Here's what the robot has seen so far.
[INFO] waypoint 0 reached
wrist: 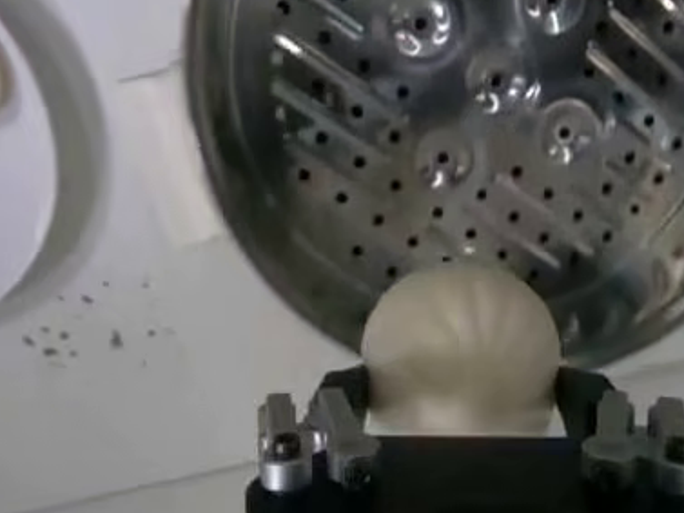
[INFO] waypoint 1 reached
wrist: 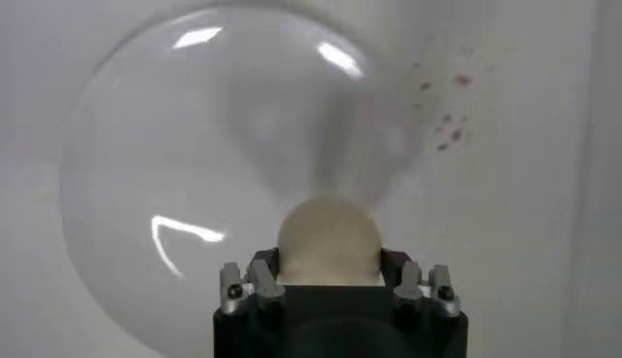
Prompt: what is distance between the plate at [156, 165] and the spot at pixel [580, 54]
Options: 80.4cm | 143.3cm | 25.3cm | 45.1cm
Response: 45.1cm

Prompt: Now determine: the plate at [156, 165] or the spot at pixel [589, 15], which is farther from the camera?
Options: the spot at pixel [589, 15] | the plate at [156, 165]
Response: the spot at pixel [589, 15]

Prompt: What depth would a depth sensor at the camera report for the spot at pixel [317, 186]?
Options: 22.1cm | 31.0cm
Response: 31.0cm

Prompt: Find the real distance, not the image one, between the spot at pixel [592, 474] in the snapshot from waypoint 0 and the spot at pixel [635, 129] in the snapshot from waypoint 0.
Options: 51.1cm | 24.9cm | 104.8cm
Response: 24.9cm

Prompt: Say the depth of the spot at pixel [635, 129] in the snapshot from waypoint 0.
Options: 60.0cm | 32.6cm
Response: 32.6cm

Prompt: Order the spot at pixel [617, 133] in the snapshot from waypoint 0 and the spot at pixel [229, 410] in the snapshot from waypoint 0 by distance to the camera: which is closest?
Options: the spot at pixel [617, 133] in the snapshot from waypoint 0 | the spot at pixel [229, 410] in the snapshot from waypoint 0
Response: the spot at pixel [617, 133] in the snapshot from waypoint 0

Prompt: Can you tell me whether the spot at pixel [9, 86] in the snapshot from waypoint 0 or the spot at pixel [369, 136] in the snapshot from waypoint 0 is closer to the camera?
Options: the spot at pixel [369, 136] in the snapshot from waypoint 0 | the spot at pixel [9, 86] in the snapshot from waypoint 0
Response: the spot at pixel [369, 136] in the snapshot from waypoint 0

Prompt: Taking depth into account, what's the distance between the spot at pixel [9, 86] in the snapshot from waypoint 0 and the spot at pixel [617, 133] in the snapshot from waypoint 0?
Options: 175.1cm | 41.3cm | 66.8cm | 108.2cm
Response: 41.3cm

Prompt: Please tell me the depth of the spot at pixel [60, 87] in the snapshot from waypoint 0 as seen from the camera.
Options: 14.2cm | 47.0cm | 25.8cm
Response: 47.0cm

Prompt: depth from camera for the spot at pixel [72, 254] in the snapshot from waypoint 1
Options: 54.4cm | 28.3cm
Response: 28.3cm

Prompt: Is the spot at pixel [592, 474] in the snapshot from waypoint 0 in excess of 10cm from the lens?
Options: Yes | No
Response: Yes

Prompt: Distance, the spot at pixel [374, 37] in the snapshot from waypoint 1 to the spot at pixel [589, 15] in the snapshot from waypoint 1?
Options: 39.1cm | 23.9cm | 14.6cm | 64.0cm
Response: 23.9cm

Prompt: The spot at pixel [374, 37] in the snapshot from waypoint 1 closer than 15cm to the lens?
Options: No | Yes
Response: No

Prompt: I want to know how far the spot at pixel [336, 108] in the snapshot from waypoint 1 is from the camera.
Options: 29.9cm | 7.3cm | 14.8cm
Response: 29.9cm

